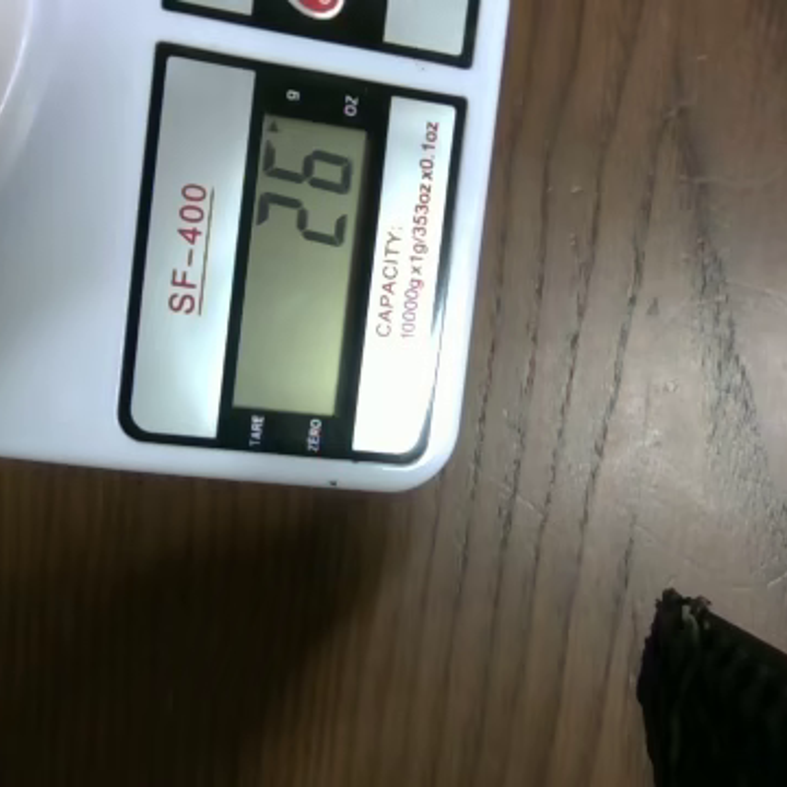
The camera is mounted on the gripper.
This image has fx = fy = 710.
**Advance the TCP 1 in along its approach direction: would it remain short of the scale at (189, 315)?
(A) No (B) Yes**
B

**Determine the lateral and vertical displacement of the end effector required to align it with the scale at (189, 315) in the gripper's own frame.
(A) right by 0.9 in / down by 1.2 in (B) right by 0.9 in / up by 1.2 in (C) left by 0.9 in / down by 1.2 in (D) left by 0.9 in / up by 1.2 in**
D

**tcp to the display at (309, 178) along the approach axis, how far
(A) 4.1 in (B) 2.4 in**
B

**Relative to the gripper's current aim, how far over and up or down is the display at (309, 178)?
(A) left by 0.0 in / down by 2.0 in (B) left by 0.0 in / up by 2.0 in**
B

